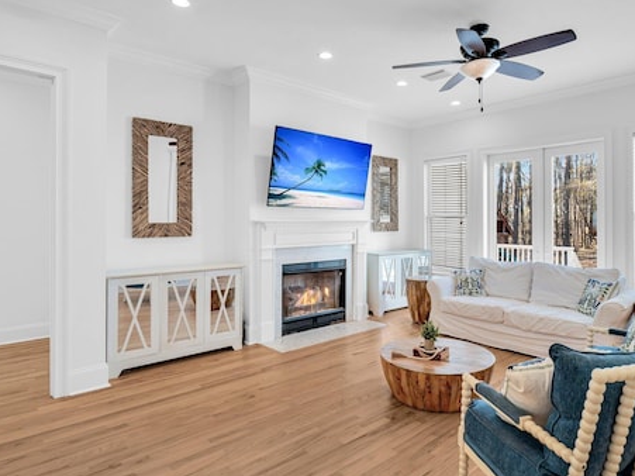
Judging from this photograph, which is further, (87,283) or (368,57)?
(368,57)

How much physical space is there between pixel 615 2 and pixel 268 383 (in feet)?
12.9

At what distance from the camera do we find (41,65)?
3197mm

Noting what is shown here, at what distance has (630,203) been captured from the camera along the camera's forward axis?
14.8 feet

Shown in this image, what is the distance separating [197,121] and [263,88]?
80 centimetres

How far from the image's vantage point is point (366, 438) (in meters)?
2.67

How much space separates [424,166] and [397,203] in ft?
2.43

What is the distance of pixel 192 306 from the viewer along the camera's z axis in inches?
166

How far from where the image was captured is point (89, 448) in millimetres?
2661

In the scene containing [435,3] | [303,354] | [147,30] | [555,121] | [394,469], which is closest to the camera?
[394,469]

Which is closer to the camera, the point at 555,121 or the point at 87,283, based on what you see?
the point at 87,283

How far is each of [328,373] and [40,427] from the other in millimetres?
2059

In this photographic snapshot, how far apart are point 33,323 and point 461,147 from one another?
5827 mm

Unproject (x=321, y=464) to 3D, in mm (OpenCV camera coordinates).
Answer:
(31, 1245, 2422)

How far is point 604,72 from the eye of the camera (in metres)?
4.31

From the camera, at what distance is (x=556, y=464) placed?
1463 millimetres

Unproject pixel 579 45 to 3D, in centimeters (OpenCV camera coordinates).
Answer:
(239, -175, 366)

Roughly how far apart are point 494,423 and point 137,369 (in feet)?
10.5

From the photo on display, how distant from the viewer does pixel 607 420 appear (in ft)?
4.29

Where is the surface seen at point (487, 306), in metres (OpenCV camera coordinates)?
(1.81, 0.72, 4.43)

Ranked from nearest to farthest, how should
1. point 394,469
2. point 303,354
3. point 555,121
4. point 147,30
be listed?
1. point 394,469
2. point 147,30
3. point 303,354
4. point 555,121

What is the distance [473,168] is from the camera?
5971 millimetres

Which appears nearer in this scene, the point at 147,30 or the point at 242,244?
the point at 147,30
